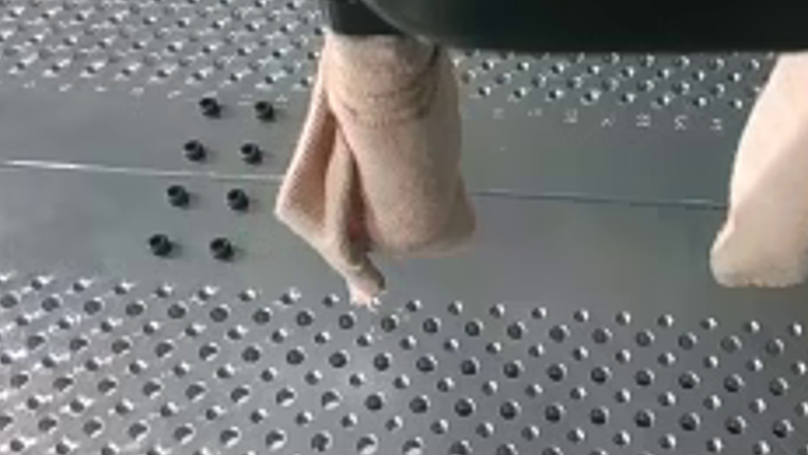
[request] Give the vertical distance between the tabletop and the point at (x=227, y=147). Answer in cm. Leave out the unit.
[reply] 0.0
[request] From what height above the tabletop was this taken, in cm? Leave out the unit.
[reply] 44.4
